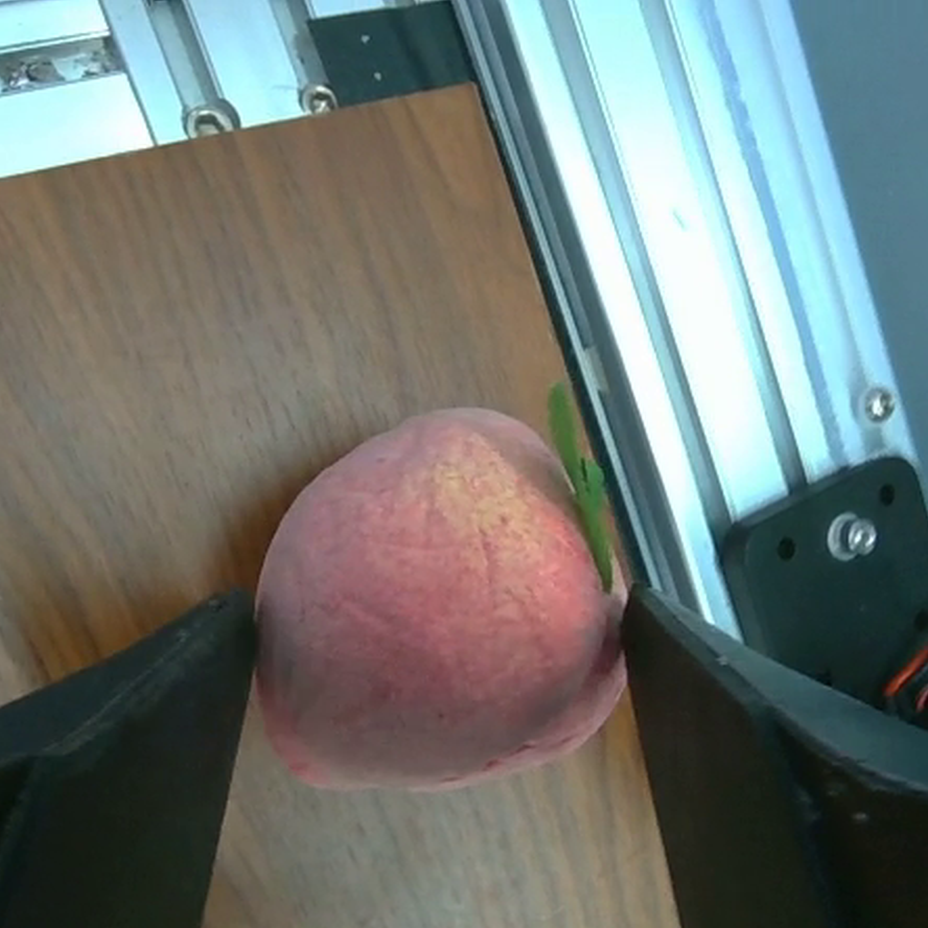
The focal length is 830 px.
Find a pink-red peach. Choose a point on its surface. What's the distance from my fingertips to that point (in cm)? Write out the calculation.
Where the fingertips would meet: pixel (439, 611), depth ≈ 14.9 cm
Pink-red peach: pixel (442, 651), depth ≈ 13.3 cm
Forward = object depth - fingertip depth = 13.3 - 14.9 = -1.6 cm
Right of the fingertips ≈ 0.1 cm
Down from the fingertips ≈ 0.4 cm
Straight-line distance = √(forward² + right² + down²) = √((-1.6)² + 0.1² + 0.4²) = 1.7 cm
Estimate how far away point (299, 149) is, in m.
0.186
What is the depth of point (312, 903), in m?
0.188
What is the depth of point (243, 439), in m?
0.182
